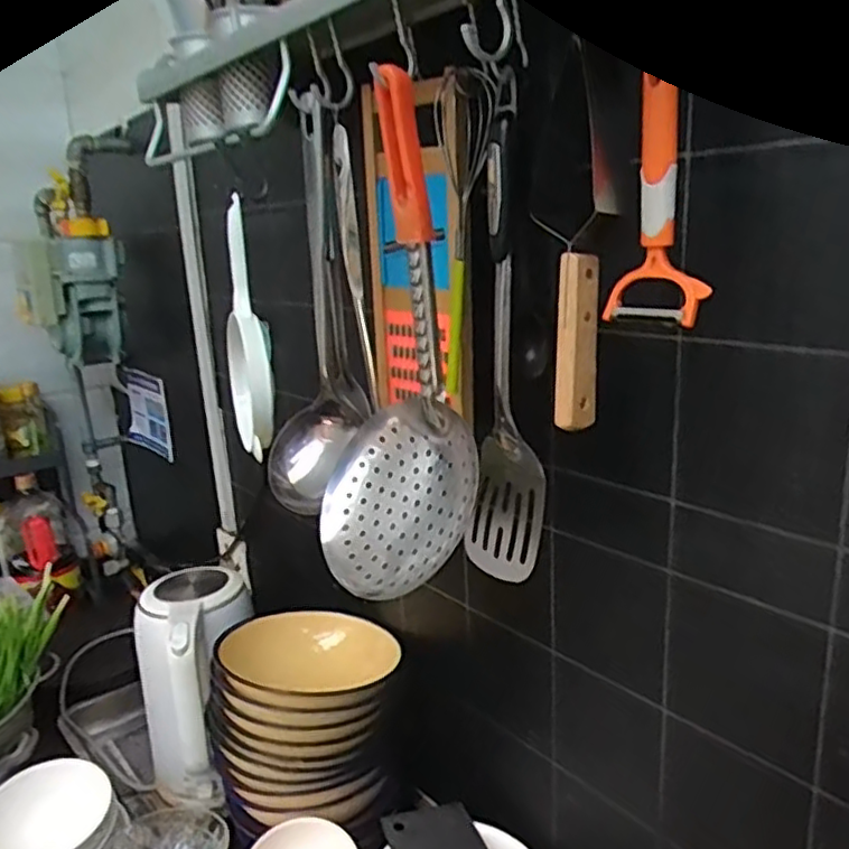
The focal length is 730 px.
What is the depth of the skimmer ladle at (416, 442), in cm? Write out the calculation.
Opposite edges: (406, 71), (348, 592)
Physical span ≈ 35.4 cm
Span in the image = √((406 - 348)² + (592 - 71)²) = 524 px
Distance = focal length · physical span / span in the image = 730 · 35.4 / 524 = 49.3 cm
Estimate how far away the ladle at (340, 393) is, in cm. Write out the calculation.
Opposite edges: (323, 99), (287, 510)
Physical span ≈ 31.4 cm
Span in the image = √((323 - 287)² + (510 - 99)²) = 413 px
Distance = focal length · physical span / span in the image = 730 · 31.4 / 413 = 55.5 cm
